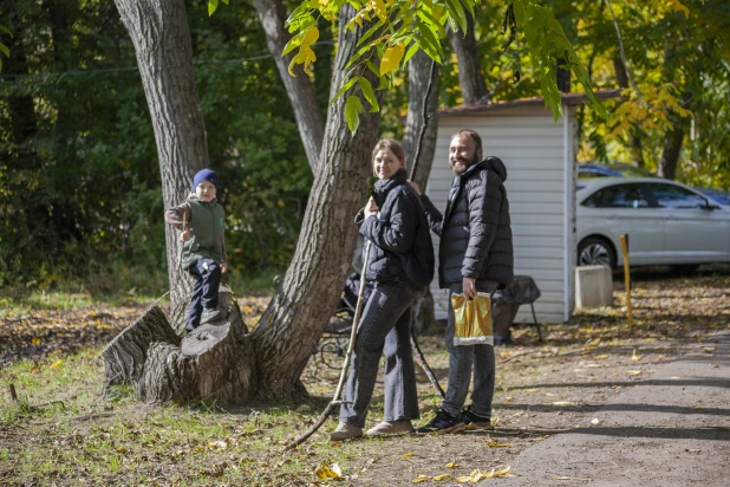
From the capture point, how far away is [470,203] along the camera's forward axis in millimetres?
6844

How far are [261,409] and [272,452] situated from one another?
1282 mm

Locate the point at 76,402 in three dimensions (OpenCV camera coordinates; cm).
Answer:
(-227, 125, 810)

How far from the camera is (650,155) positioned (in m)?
29.8

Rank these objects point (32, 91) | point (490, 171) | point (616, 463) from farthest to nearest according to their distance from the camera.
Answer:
point (32, 91)
point (490, 171)
point (616, 463)

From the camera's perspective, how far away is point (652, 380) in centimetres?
855

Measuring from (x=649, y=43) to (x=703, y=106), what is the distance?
7.33m

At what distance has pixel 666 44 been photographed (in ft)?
55.2

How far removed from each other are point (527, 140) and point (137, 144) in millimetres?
8071

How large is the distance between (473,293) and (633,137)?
20.7 metres

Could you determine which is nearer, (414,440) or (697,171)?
(414,440)

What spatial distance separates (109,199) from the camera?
19406 millimetres

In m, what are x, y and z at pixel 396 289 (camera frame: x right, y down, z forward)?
(0.21, 0.30, 6.79)

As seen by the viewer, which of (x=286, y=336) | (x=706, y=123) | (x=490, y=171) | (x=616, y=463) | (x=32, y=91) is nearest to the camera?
(x=616, y=463)

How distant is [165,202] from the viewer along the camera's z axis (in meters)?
8.84

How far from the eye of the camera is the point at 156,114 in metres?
8.73

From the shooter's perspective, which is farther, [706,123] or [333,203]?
[706,123]

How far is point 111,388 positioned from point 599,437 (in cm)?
377

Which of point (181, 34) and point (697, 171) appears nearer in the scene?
point (181, 34)

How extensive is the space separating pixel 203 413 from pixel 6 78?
12.3m

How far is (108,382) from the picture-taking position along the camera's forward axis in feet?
26.4

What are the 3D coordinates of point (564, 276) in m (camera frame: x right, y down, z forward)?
(2.55, 0.42, 13.21)

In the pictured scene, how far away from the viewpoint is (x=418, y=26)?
491 centimetres
